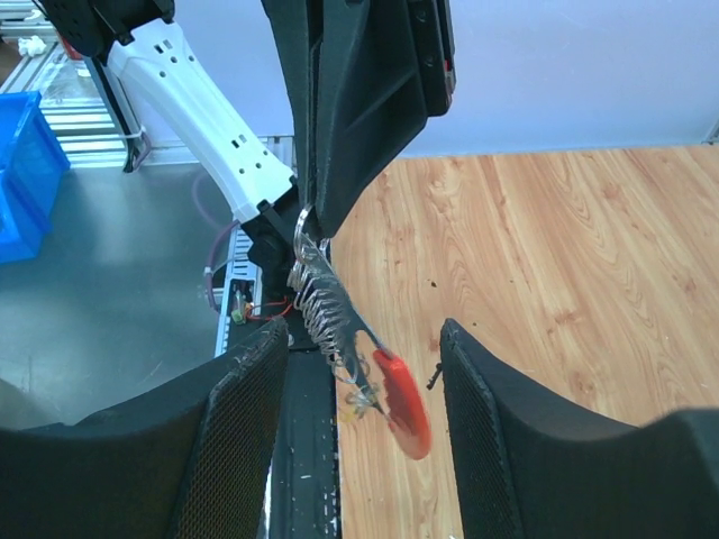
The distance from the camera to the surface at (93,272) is 634 millimeters.
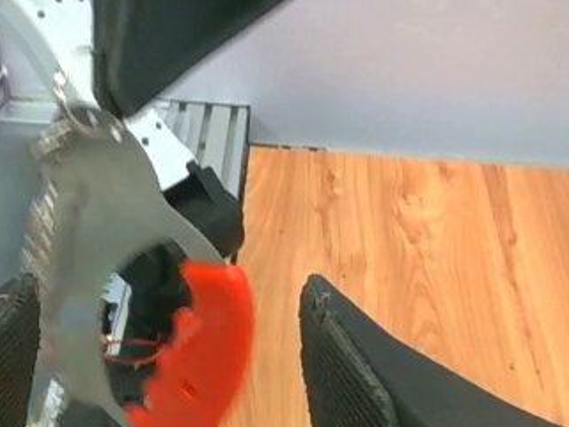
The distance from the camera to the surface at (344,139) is 898 millimeters.
